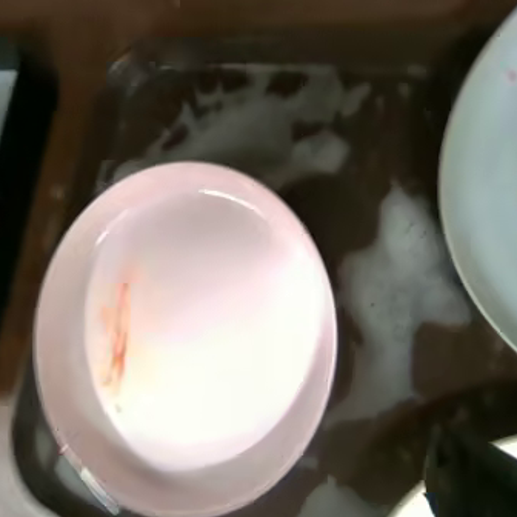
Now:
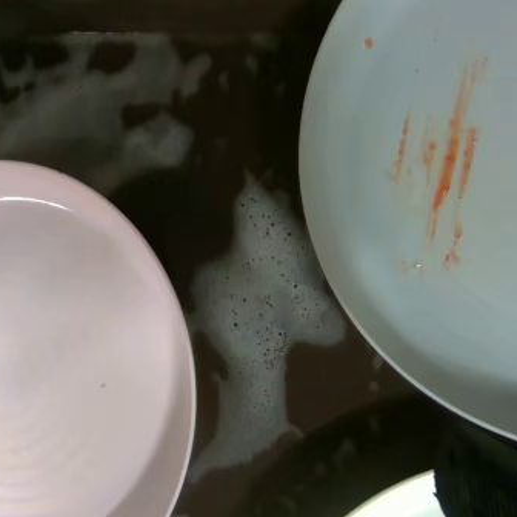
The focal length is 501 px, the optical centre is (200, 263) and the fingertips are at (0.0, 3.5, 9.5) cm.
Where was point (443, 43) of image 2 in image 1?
out of view
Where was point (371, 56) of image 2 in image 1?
[514, 88]
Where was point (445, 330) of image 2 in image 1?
out of view
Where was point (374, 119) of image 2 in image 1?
[511, 140]
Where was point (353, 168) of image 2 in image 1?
[486, 180]
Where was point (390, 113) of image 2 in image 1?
out of view
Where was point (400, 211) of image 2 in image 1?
out of view
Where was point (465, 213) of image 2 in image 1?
out of view
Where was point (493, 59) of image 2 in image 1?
out of view
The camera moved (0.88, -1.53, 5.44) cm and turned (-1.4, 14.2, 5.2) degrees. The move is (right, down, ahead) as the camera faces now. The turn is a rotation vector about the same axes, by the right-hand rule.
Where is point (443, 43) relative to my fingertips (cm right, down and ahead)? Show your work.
Same point in image 1: out of view, so can't triangulate
Estimated depth ≈ 16.9 cm
Right of the camera = (x − centre x) × depth / focal length = (443 − 200) × 16.9 / 501 = 8.2 cm
Down from the camera = (y − centre y) × depth / focal length = (43 − 263) × 16.9 / 501 = -7.4 cm
From the fingertips = (right, down, depth) − fingertips = (8.2, -7.4, 16.9) − (0.0, 3.5, 9.5) = (8.2, -10.9, 7.4) cm
Between the fingers? no
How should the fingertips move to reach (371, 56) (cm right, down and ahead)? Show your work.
Same point in image 1: (514, 88)
Lens distortion: small, but the shift is too small to rely on once the turn is undone
Estimated depth ≈ 16.8 cm
Right of the camera = (x − centre x) × depth / focal length = (371 − 200) × 16.8 / 501 = 5.7 cm
Down from the camera = (y − centre y) × depth / focal length = (56 − 263) × 16.8 / 501 = -6.9 cm
From the fingertips = (right, down, depth) − fingertips = (5.7, -6.9, 16.8) − (0.0, 3.5, 9.5) = (5.7, -10.4, 7.3) cm
Between the fingers? no
